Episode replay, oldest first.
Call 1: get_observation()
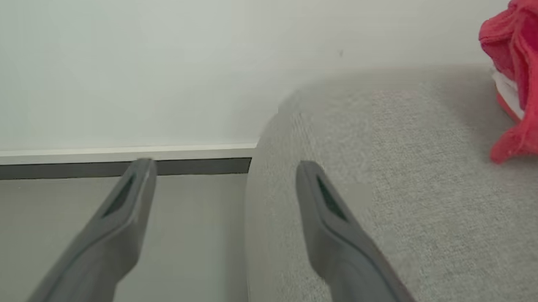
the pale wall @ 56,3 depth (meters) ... 0.478
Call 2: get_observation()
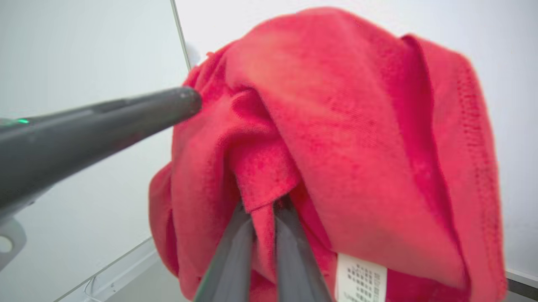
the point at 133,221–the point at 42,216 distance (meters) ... 0.206
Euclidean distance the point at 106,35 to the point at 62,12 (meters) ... 0.095
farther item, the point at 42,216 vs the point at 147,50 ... point at 147,50
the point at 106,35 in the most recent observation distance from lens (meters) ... 0.513
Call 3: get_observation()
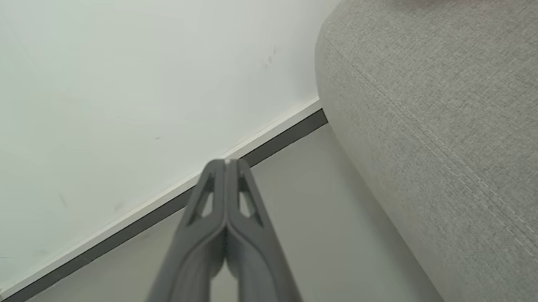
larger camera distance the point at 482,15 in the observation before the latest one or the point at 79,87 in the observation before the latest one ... point at 79,87 in the observation before the latest one
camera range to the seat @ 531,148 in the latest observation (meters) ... 0.197
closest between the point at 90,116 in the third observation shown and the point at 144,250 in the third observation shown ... point at 90,116 in the third observation shown
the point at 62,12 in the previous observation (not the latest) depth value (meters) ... 0.441
